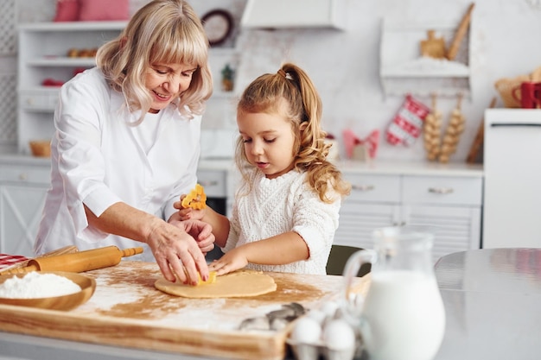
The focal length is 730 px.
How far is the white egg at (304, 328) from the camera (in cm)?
111.7
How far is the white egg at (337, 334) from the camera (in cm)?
108.5
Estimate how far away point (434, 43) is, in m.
4.40
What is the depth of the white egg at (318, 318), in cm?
115.7
